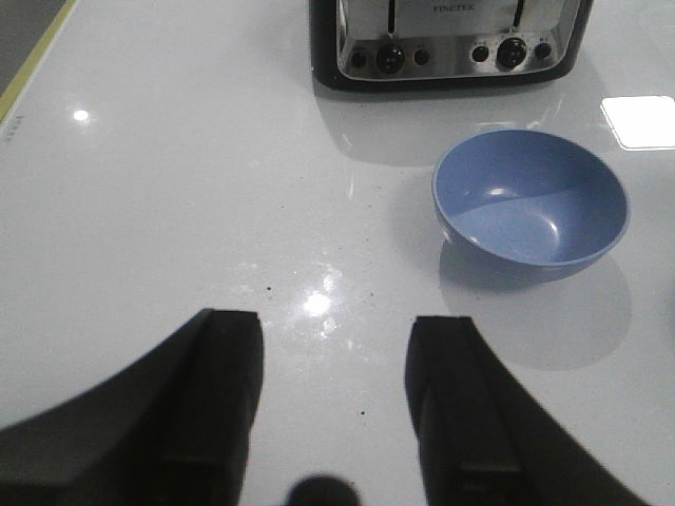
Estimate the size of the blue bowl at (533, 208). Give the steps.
True size ≈ 13.2 cm
Opposite edges: (435, 174), (621, 236)
Size in pixels = √((621 − 435)² + (236 − 174)²) = 196 px
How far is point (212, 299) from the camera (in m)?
0.390
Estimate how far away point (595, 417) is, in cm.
32.4
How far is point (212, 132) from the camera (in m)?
0.515
